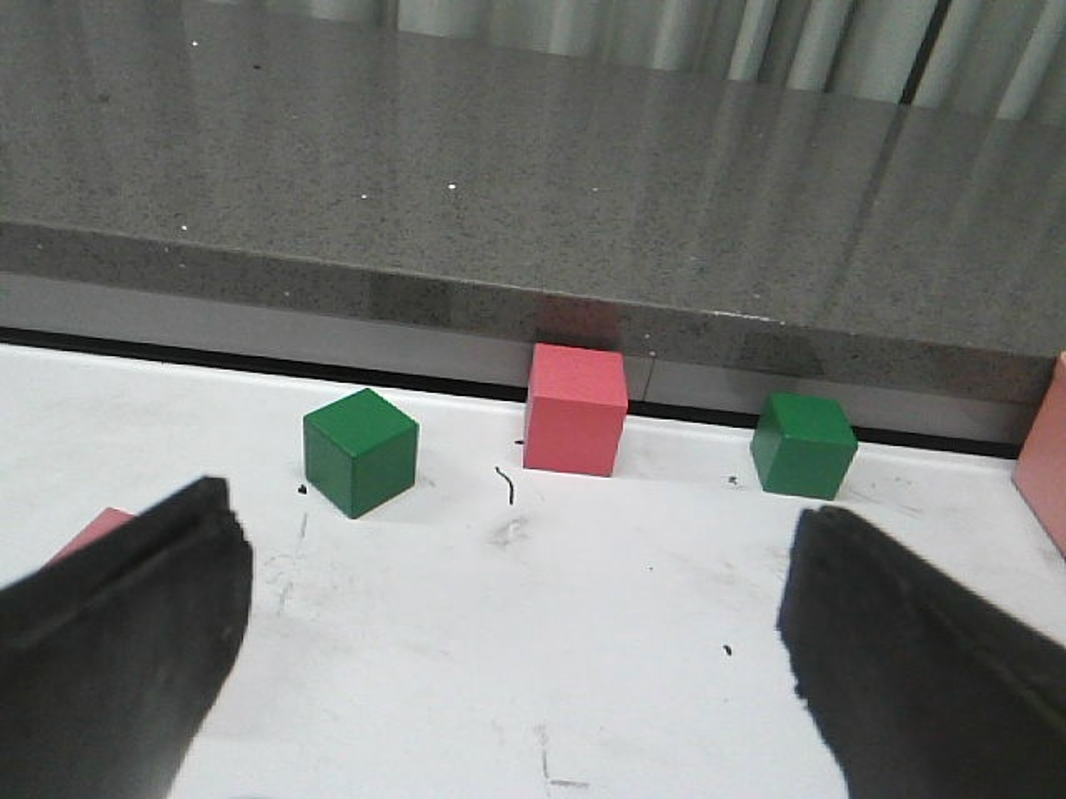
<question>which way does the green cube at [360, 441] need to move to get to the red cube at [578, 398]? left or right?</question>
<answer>right</answer>
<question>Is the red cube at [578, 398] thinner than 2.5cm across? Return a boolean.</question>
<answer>false</answer>
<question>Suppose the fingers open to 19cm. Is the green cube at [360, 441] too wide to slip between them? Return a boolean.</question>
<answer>false</answer>
